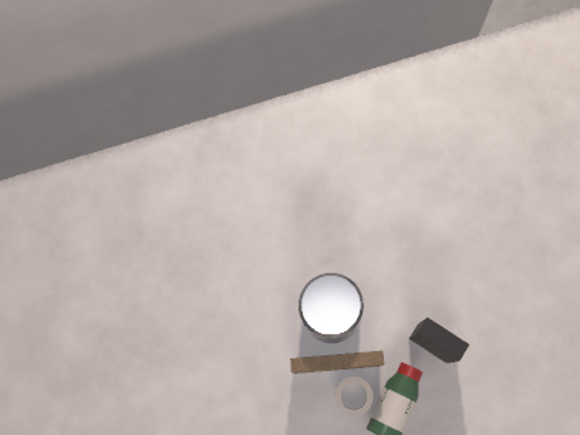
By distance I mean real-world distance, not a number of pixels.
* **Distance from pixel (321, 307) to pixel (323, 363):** 67mm
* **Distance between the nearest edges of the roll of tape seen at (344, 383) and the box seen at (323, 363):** 10mm
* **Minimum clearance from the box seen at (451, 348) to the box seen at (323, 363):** 43mm
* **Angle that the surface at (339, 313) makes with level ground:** 0 deg
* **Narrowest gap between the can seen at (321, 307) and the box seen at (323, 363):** 17mm
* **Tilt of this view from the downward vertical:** 15 deg
